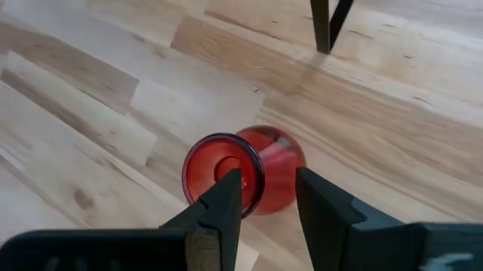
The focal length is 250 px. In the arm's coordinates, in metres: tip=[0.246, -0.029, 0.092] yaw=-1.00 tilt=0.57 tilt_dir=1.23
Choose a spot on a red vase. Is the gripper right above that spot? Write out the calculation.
Red vase: at (223, 147)
Where the gripper would land: (270, 177)
Error right in the picture ≈ -0.022 m
Error up in the picture ≈ 0.013 m
Picture right, in the arm's axes = (cos(yaw), sin(yaw)) = (cos(-1.00), sin(-1.00)) = (0.540, -0.841)
Picture up, in the arm's axes = (-sin(yaw), cos(yaw)) = (0.841, 0.540)
Move = error right × picture right + error up × picture up = -0.022 × (0.540, -0.841) + 0.013 × (0.841, 0.540) = (-0.001, 0.026) m
Target = tip + move = (0.246, -0.029) + (-0.001, 0.026) = (0.245, -0.003) m
Distance to move = √((-0.001)² + 0.026²) = 0.026 m
Lined up (within 0.02 m)? 0.026 ≥ 0.02, so no
